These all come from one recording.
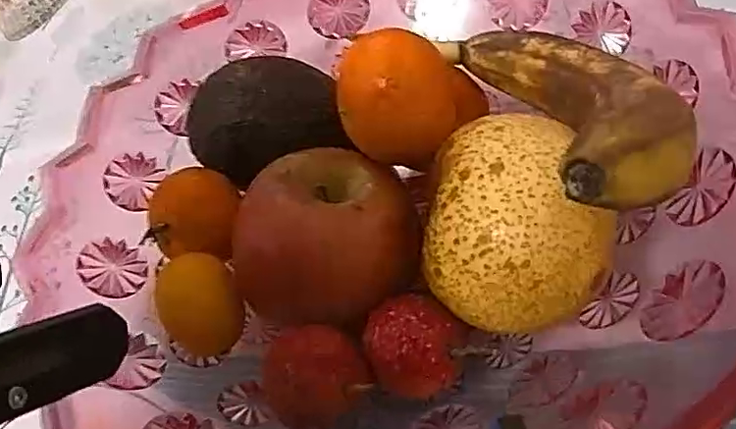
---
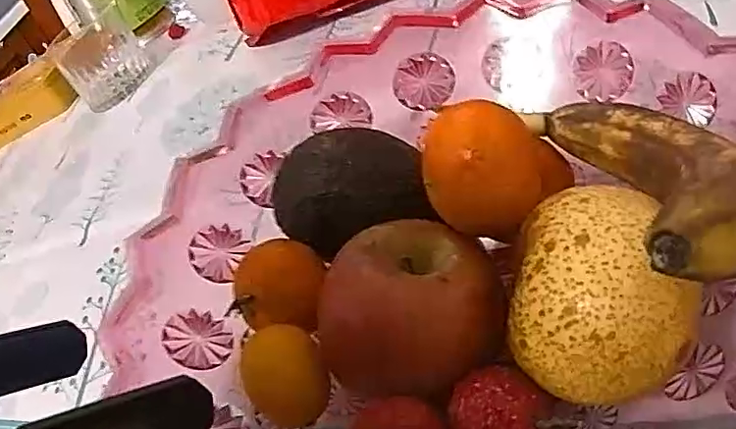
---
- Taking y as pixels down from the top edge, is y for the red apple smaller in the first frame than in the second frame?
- yes
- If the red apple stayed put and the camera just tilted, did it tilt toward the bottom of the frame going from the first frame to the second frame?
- no
